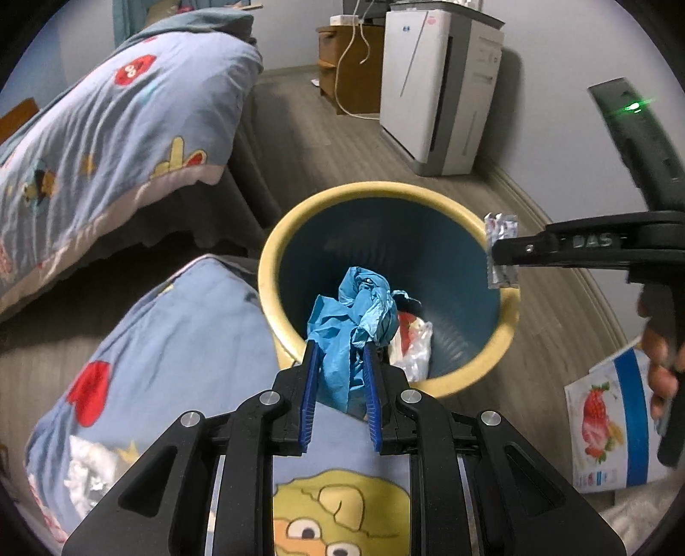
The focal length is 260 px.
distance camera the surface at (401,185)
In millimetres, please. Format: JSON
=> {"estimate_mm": 312}
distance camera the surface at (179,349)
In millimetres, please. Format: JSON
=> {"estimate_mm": 216}
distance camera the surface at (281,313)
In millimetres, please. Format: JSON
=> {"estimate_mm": 212}
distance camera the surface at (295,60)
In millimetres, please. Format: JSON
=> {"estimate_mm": 1951}
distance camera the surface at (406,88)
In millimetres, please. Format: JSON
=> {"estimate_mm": 668}
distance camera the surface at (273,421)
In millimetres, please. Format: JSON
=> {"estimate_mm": 70}
